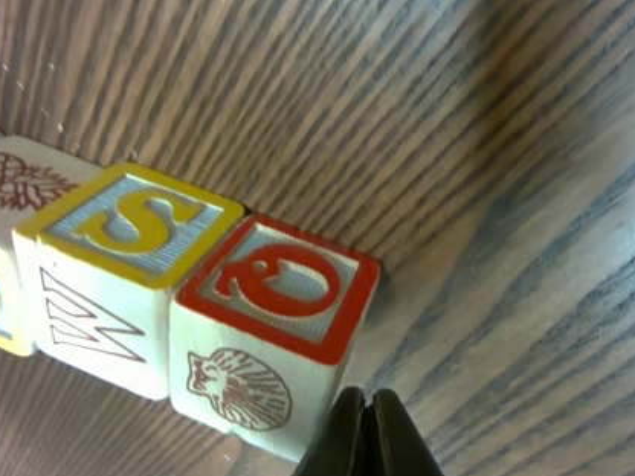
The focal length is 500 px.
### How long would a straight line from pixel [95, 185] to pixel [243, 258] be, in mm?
35 mm

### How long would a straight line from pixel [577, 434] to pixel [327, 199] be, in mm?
78 mm

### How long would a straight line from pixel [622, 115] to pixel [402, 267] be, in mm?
48 mm

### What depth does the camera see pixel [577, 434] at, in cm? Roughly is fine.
11 cm

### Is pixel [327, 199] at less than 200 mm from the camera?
Yes

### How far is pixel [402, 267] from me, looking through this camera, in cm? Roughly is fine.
10 cm

